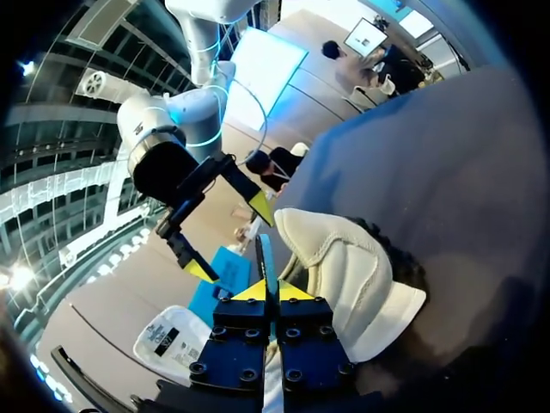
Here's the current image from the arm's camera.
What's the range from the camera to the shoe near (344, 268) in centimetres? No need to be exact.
9 centimeters

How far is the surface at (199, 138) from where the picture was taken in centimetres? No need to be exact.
33 centimeters

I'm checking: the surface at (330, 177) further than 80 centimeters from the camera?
Nope

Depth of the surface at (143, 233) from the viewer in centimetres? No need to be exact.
498 centimeters

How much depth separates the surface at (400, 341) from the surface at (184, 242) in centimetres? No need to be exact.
11 centimeters

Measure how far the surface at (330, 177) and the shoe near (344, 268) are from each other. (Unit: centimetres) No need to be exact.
36 centimeters

